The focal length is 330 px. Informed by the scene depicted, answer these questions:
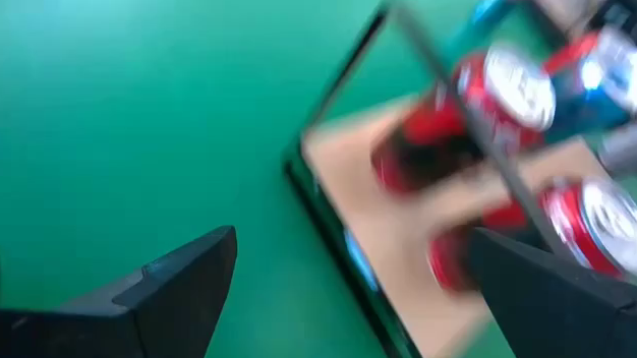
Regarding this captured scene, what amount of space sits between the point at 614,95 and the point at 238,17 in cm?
33.6

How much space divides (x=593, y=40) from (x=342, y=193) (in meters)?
0.206

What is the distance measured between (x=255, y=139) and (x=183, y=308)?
0.240 meters

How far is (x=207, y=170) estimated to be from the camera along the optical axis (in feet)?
0.894

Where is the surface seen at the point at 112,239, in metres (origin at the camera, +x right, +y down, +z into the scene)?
(-0.143, 0.042, 0.228)

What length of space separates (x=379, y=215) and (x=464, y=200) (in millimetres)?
98

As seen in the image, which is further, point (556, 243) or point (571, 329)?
point (556, 243)

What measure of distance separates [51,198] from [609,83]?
0.375 meters

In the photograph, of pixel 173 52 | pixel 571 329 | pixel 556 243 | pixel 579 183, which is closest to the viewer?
pixel 571 329

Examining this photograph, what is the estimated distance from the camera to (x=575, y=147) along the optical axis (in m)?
0.415

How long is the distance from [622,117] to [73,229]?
1.228ft

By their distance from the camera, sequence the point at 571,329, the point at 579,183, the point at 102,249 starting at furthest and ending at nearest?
1. the point at 102,249
2. the point at 579,183
3. the point at 571,329

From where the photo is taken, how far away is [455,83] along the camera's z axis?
142mm

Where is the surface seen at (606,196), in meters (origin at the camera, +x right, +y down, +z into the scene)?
(0.159, 0.010, 0.176)

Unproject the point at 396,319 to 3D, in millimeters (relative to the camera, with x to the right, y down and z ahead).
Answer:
(58, 105, 242)

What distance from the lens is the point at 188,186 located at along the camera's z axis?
0.261 metres

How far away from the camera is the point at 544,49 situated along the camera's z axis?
0.591 meters

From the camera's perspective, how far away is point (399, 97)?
397 mm

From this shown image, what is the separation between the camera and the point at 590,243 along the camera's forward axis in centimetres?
16.0

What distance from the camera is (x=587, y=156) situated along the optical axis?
0.420 m

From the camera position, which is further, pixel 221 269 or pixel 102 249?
pixel 102 249

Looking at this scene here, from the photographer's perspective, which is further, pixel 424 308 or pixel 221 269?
pixel 424 308

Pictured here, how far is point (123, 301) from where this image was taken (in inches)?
2.32
